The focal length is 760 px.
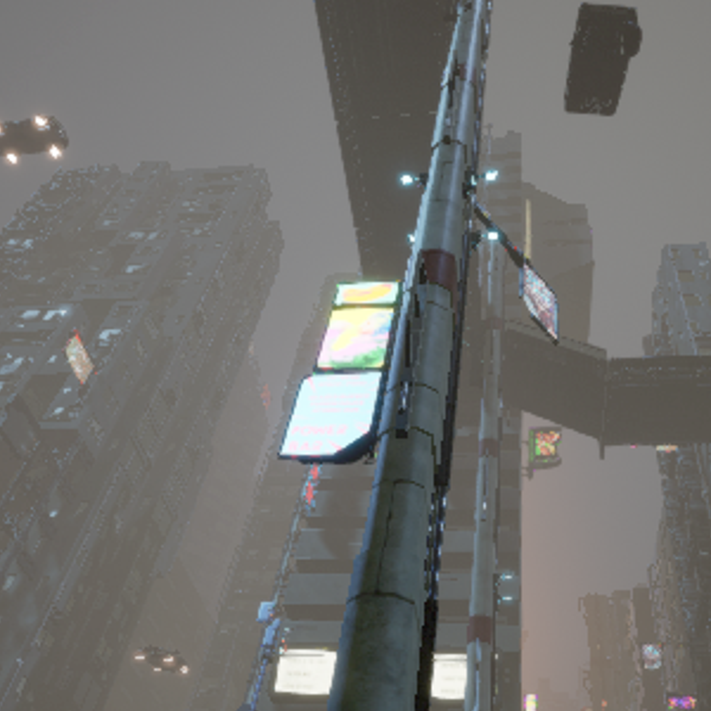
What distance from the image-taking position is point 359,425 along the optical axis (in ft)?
37.2

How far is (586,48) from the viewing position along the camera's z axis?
27.0 metres

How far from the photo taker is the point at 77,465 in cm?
5305

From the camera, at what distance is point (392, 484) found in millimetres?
9265

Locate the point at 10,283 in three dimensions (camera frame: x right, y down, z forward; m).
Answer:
(-29.99, -5.49, 71.65)

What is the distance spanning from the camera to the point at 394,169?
36513mm

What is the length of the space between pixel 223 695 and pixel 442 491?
6133cm

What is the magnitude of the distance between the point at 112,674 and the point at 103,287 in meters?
33.2

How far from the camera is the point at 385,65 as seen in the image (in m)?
34.0

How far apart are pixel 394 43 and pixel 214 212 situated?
50.4 m

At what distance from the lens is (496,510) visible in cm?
2981

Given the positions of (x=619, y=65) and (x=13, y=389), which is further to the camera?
(x=13, y=389)

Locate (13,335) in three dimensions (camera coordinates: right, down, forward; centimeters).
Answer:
(-2653, -89, 6292)

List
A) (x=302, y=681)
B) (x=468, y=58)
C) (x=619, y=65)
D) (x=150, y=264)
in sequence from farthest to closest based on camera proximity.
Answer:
(x=150, y=264), (x=302, y=681), (x=619, y=65), (x=468, y=58)

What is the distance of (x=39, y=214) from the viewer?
8146 centimetres

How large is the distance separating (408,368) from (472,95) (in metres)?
11.0

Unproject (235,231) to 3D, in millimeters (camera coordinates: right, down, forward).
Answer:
(-11278, -11164, 78334)

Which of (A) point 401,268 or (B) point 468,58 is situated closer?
(B) point 468,58

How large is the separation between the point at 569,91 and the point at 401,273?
44.9 ft

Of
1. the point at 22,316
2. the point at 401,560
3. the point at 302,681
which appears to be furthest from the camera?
the point at 22,316

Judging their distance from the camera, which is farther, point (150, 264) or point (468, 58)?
point (150, 264)

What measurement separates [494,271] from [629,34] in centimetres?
1692

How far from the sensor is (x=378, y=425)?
36.8 ft
